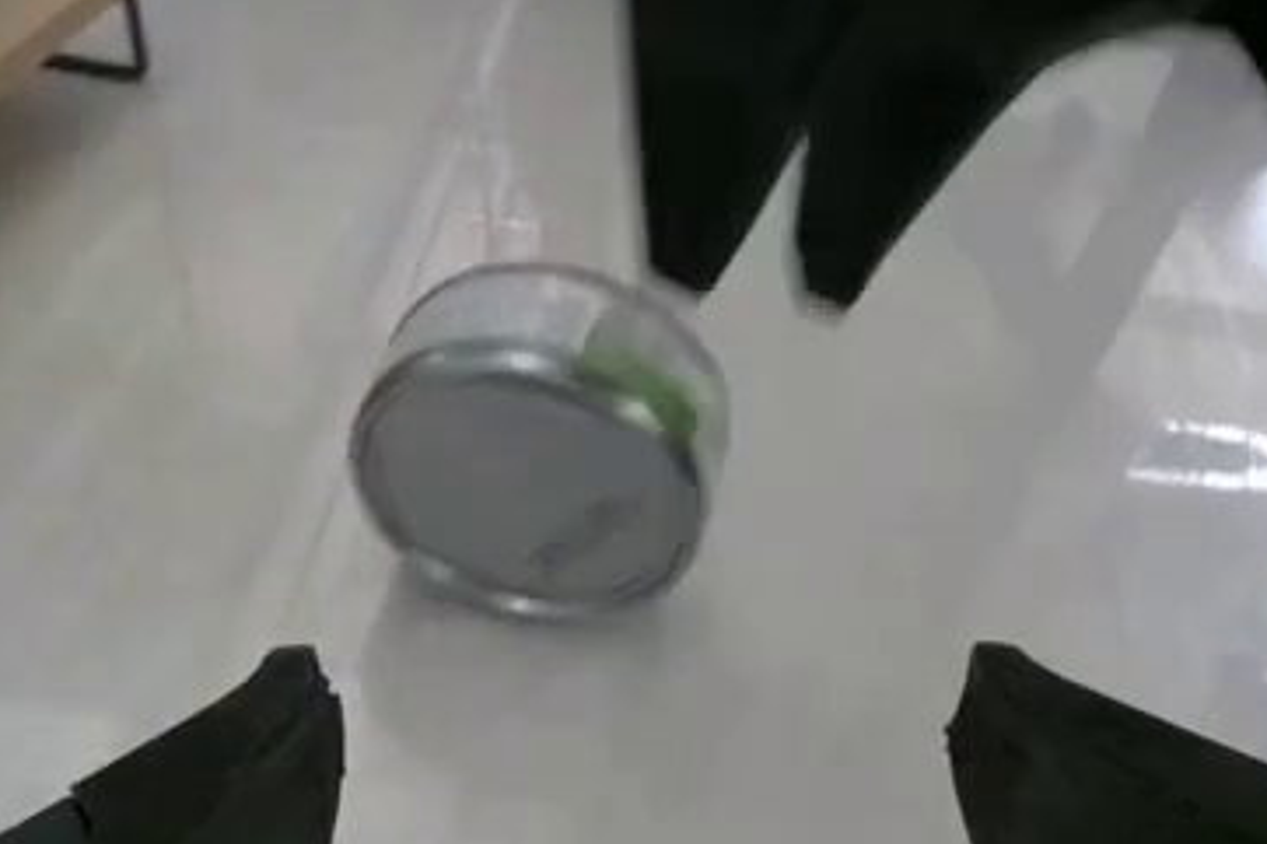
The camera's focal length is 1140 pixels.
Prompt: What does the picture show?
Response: A slightly blurry view of a round, silvery-ended clear container on a glossy pale floor, with dark gripper fingers at the bottom corners.

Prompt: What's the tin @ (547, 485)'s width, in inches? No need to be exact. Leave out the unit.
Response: 3

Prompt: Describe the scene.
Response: A round container with a silvery-grey end and clear sides is tipped on its side on a shiny, pale floor, with something green showing through its side. Dark gripper fingers come in from the two lower corners, and a large black shape with pointed ends hangs down from the top. Part of a wooden piece of furniture with a black metal leg is at the upper left.

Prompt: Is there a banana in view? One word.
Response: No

